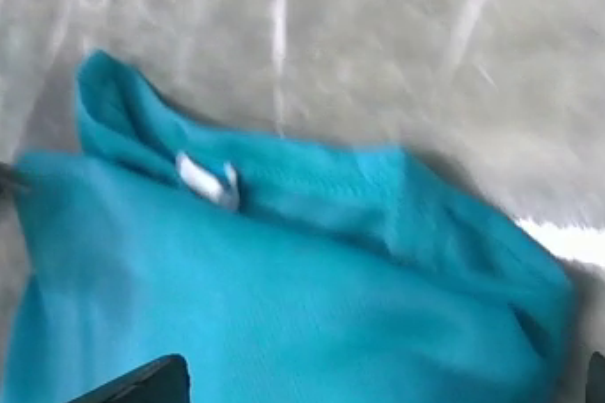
In this image, the depth of the cloth @ (x=368, y=325) is roughly 17 centimeters.
